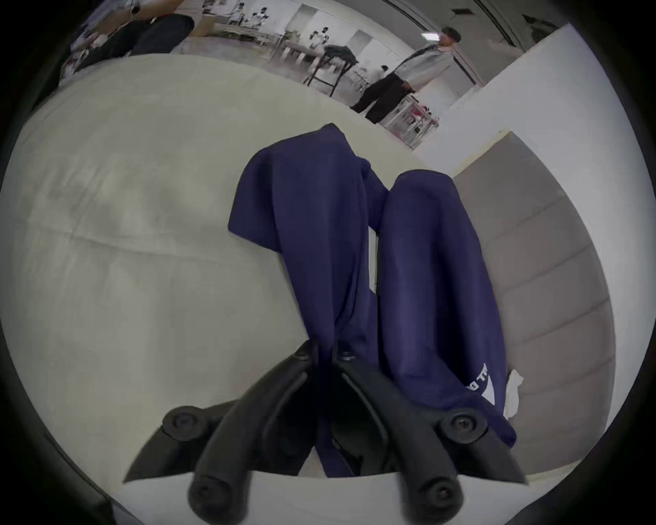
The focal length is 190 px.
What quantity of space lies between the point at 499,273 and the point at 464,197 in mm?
305

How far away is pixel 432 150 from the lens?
860 millimetres

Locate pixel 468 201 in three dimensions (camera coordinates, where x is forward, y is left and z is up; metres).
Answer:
(0.550, -0.495, 0.218)

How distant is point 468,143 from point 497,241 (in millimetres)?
571

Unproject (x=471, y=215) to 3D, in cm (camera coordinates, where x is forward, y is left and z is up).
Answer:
(53.8, -48.9, 16.4)

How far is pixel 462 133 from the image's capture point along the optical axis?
682 mm

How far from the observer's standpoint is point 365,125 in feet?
1.37

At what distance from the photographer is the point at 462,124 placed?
68.3 centimetres

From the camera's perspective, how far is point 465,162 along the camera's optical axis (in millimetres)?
563

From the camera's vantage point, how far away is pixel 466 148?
664 millimetres

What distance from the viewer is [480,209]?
0.51 meters

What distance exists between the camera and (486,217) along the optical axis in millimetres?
487

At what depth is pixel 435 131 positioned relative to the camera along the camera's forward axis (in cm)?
84.6

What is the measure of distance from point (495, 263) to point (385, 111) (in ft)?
6.82

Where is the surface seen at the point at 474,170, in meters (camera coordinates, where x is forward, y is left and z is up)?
(0.531, -0.535, 0.340)
